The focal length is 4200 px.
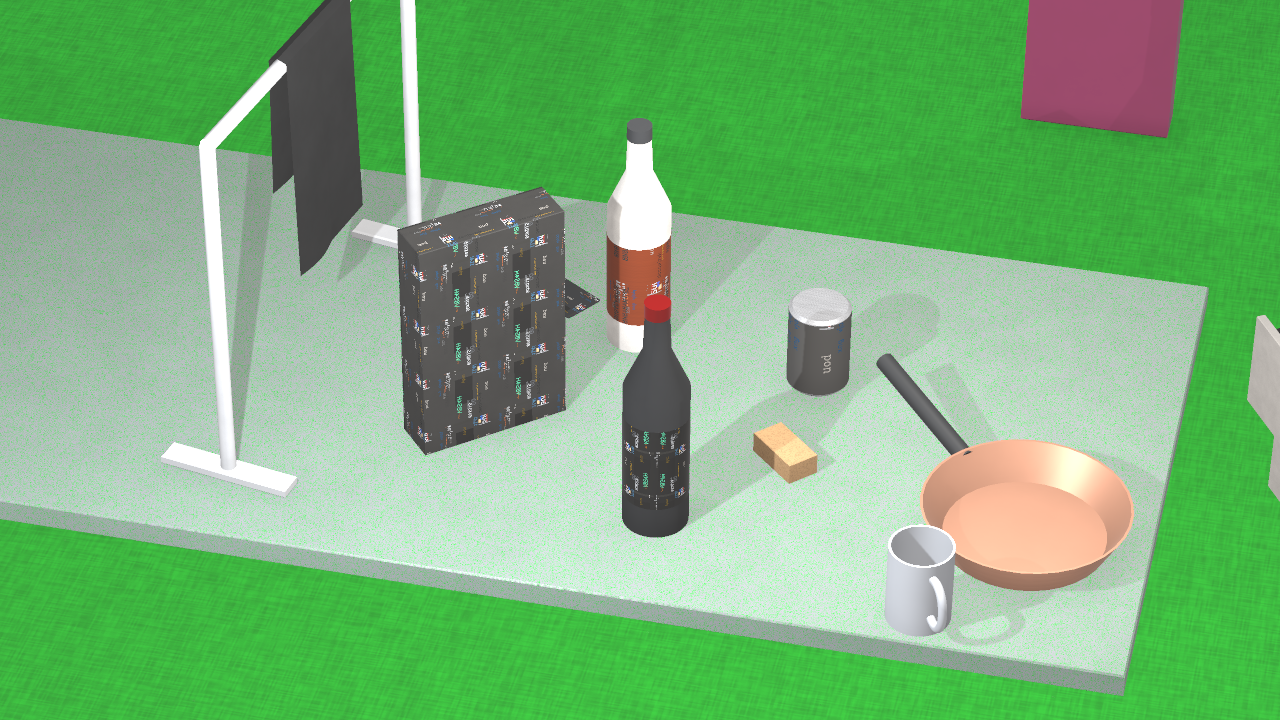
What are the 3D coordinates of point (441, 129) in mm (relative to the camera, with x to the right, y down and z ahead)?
(-326, -379, 6893)

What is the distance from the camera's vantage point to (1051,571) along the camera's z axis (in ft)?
15.151

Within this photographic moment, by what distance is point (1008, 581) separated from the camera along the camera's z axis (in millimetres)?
4643

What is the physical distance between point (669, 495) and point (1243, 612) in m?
1.494

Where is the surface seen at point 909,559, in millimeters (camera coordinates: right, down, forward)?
(297, 220, 4622)

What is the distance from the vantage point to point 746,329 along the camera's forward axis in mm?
5046

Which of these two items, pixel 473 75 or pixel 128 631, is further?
pixel 473 75

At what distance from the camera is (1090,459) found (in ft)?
15.679

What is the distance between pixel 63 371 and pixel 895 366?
0.985 metres

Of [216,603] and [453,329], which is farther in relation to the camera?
[216,603]

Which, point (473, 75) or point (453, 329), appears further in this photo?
point (473, 75)

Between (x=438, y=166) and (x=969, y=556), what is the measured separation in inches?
89.79

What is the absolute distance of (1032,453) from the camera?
4804mm

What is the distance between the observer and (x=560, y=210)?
15.569 feet

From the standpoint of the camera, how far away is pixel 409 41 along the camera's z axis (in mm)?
4987

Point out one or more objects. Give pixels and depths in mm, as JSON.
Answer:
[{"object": "bottle", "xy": [656, 431], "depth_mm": 4640}]

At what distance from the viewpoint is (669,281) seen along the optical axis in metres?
4.979

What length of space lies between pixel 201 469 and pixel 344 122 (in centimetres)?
43.2
